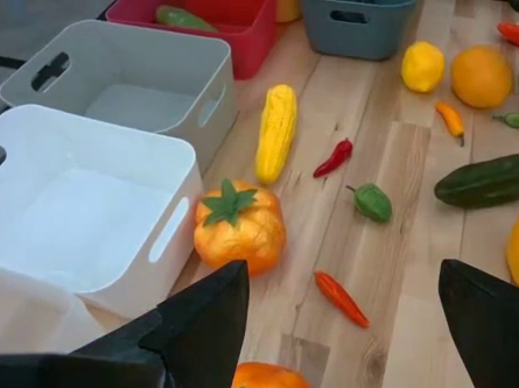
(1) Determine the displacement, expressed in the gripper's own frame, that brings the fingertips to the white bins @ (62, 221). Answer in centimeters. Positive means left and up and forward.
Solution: [+25, -8, +24]
